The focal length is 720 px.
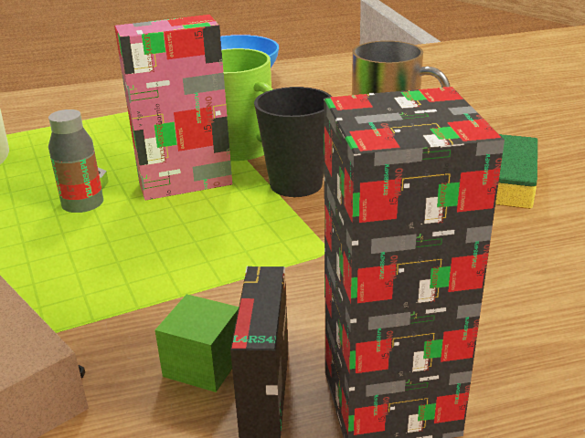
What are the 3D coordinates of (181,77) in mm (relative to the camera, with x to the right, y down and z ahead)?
(-106, -136, 686)

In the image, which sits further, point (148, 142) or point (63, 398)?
point (148, 142)

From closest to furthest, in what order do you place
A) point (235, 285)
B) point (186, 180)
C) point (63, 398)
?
1. point (63, 398)
2. point (235, 285)
3. point (186, 180)

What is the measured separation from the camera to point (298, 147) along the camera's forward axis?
0.698 meters

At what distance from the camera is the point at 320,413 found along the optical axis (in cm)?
48.3

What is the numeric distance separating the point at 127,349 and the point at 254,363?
0.508 feet

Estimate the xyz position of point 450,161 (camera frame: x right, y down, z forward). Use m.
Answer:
(0.078, -0.028, 0.354)

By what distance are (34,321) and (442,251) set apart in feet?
0.936

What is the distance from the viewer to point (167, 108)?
696mm

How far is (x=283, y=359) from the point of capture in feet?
1.602

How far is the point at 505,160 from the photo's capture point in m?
0.727

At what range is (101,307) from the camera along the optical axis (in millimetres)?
588

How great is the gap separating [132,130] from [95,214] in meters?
0.093

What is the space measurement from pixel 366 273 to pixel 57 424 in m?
0.244

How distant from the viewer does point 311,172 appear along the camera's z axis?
722 millimetres

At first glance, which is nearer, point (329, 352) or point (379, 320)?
point (379, 320)

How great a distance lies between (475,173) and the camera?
360mm
